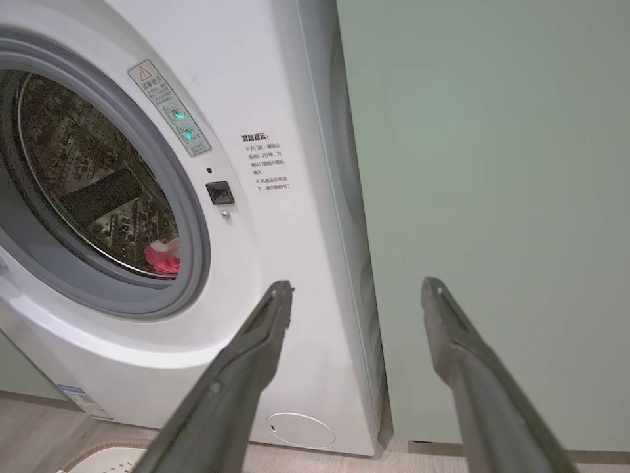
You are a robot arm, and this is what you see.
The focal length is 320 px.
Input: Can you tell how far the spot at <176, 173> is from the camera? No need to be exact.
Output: Roughly 13 inches.
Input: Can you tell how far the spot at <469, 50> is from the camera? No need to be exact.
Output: Roughly 8 inches.
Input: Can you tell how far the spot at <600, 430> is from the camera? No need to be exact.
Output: Roughly 14 inches.
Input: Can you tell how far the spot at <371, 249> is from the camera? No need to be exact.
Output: Roughly 11 inches.
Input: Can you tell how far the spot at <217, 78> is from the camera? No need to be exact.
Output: Roughly 9 inches.
